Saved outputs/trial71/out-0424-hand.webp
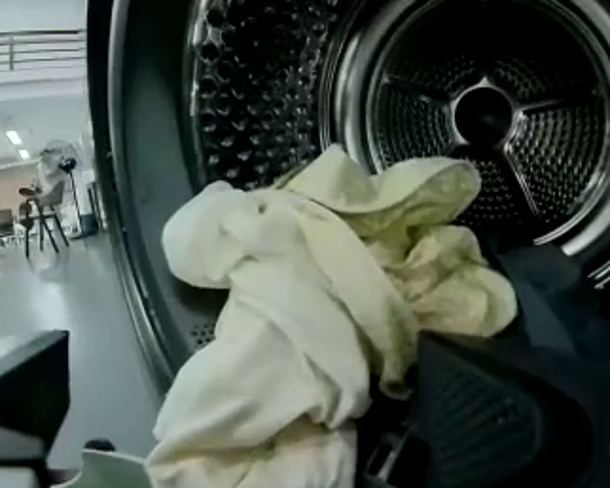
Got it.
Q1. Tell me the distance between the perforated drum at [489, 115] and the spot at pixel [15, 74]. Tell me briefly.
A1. Estimated: 569 cm.

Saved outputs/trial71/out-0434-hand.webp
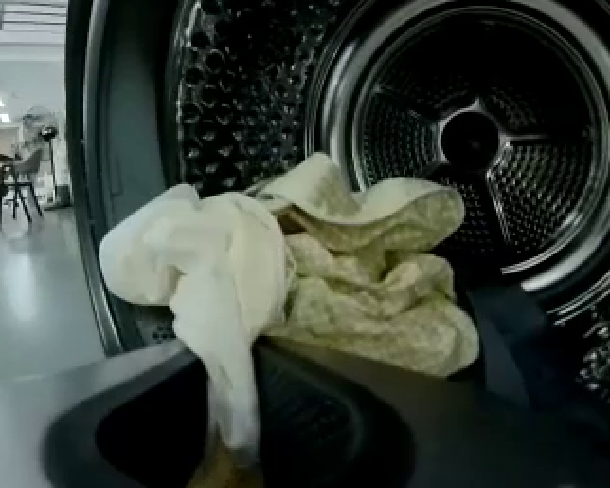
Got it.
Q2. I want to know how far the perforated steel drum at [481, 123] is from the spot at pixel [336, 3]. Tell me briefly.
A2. Around 30 cm, point to point.

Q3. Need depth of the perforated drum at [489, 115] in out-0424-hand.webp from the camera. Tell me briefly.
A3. Around 40 cm.

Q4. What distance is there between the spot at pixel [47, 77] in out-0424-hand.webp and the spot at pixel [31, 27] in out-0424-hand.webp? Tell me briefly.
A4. Approximately 104 cm.

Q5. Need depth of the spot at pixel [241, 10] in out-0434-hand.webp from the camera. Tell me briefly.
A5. The spot at pixel [241, 10] in out-0434-hand.webp sits about 29 cm away.

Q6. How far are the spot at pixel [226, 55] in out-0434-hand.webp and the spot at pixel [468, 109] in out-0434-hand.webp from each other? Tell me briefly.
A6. Roughly 38 cm in a straight line.

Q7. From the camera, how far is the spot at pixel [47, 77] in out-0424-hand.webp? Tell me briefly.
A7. Approximately 287 cm.

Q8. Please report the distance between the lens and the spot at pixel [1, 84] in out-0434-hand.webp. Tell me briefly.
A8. The spot at pixel [1, 84] in out-0434-hand.webp sits about 250 cm away.

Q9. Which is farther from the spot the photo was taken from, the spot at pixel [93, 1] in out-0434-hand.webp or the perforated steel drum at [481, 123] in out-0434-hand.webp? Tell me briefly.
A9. The perforated steel drum at [481, 123] in out-0434-hand.webp is more distant.

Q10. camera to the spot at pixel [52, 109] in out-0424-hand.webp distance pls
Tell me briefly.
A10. Around 329 cm.

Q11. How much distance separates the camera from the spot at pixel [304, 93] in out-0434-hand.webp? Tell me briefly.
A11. I'd say 49 cm.

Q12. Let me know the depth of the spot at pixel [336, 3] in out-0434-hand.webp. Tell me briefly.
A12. About 37 cm from the camera.

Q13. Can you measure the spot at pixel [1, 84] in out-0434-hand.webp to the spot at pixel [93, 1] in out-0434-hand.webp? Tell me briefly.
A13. Close to 585 cm.

